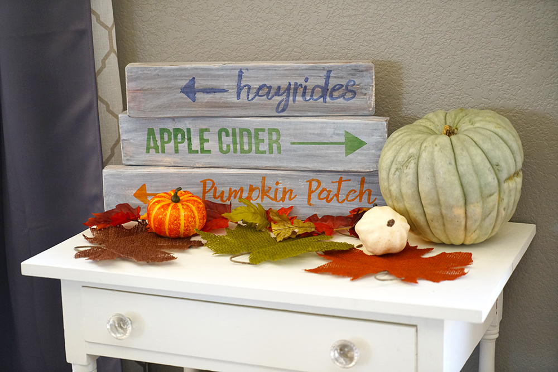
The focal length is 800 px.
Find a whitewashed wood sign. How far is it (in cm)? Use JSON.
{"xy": [245, 188], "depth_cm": 135.1}
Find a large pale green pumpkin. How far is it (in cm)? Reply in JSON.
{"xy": [453, 174], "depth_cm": 111.6}
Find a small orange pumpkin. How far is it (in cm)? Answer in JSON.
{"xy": [176, 213], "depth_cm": 123.9}
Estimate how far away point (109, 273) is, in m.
1.139
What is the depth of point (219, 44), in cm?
148.1
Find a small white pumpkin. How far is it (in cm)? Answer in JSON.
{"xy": [382, 231], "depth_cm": 112.3}
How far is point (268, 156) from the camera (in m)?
1.337
